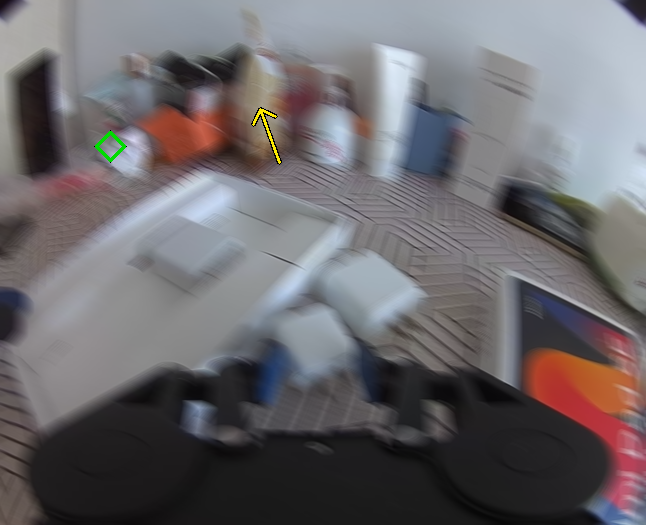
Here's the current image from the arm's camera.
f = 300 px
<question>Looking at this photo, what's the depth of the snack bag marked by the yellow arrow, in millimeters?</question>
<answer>I'd say 328 mm.</answer>
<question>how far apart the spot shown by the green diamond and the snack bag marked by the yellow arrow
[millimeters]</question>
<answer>Close to 247 mm.</answer>
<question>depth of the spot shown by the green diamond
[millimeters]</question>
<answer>I'd say 345 mm.</answer>
